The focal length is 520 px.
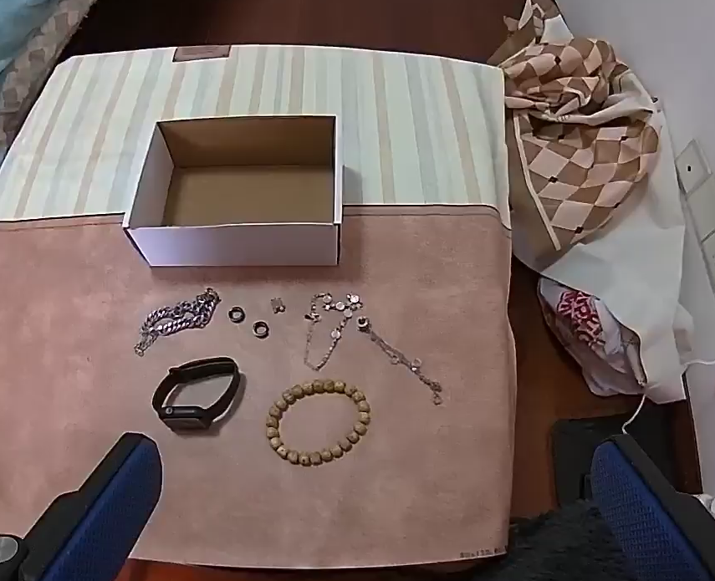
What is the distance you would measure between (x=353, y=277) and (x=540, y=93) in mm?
638

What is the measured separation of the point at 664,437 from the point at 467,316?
0.63m

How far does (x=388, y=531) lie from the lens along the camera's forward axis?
1.217 ft

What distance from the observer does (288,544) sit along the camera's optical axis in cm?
36.3

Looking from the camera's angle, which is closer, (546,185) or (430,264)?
(430,264)

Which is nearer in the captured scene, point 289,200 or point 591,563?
point 591,563

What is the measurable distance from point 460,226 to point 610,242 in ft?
1.55

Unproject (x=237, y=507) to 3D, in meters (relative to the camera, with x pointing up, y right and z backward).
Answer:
(-0.170, -0.096, -0.374)

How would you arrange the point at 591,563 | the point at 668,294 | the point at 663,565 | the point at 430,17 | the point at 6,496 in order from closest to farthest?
the point at 663,565 → the point at 591,563 → the point at 6,496 → the point at 668,294 → the point at 430,17

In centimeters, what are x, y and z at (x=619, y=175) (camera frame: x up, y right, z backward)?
(19.6, 44.4, -78.4)

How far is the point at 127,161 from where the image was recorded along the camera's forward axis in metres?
0.51

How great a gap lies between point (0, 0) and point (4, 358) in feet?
1.61

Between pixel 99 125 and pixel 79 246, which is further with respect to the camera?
pixel 99 125

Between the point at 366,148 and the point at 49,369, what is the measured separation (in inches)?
15.10

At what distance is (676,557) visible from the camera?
6.6cm

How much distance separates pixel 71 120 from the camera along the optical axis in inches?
21.13

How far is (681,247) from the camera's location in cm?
77.5

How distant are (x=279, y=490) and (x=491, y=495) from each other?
6.68 inches

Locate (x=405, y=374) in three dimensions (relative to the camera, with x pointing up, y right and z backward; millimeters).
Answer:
(-70, 40, -427)

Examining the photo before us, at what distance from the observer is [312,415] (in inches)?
16.06

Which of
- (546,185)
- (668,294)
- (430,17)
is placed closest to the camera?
(668,294)

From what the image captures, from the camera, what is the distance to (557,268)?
0.84 metres

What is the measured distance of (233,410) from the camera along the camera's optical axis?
0.41 meters
